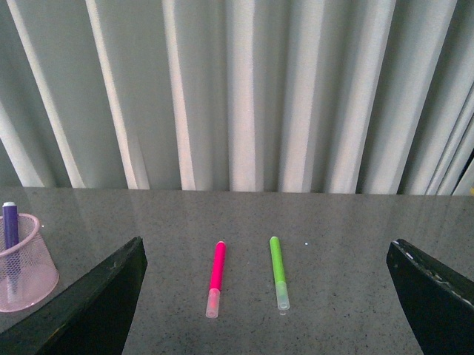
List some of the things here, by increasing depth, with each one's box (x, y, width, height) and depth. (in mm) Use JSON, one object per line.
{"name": "pink mesh cup", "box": [0, 214, 59, 98], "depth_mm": 372}
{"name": "purple marker", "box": [2, 202, 18, 100], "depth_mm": 373}
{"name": "pink marker", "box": [206, 241, 20, 77], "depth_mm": 380}
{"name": "green marker", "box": [270, 237, 20, 74], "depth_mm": 387}

